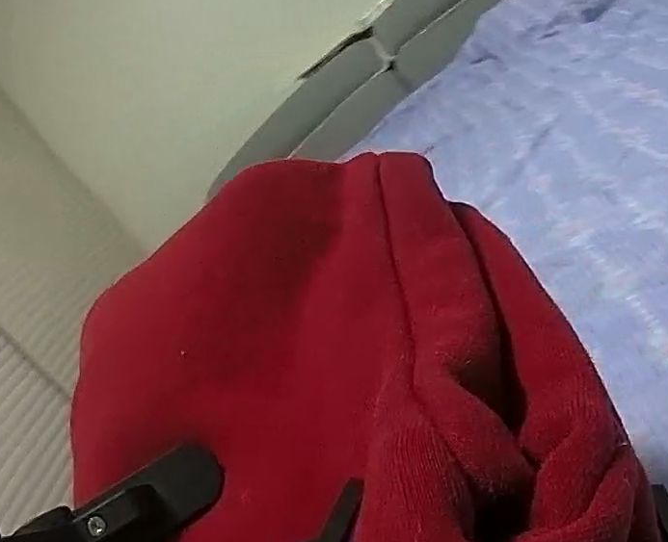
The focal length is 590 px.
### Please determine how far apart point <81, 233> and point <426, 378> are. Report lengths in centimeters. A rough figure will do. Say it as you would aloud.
Two hundred forty-eight centimetres

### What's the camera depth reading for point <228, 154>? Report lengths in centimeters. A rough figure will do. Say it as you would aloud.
Two hundred thirty-six centimetres

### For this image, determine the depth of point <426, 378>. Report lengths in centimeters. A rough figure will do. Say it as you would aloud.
Eleven centimetres

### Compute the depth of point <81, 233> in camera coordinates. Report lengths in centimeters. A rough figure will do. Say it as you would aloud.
Two hundred thirty-three centimetres

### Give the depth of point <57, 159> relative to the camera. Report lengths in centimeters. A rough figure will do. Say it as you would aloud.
Two hundred forty-eight centimetres

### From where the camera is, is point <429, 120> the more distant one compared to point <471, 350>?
Yes

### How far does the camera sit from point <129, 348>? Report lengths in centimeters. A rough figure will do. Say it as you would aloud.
Nineteen centimetres

